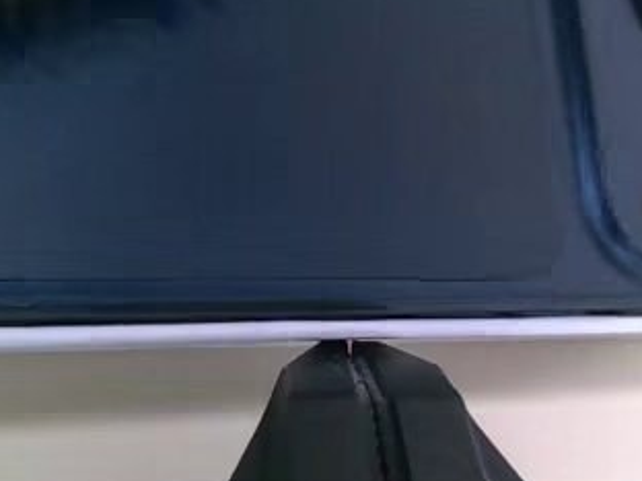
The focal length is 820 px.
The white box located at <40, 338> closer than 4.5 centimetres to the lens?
No.

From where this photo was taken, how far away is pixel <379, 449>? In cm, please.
7.3 centimetres.

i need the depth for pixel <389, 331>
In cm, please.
9.9 centimetres.

